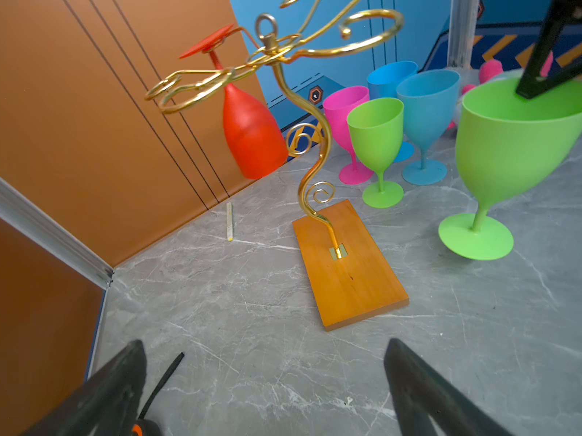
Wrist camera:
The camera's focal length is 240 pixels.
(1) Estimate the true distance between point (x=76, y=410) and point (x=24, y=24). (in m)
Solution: 0.633 metres
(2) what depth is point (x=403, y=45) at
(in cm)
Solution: 71.5 centimetres
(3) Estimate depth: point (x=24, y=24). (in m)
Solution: 0.375 metres
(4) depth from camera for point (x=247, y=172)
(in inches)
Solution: 14.1 inches
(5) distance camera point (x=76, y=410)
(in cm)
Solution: 5.8 centimetres
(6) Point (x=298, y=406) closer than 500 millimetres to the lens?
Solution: Yes
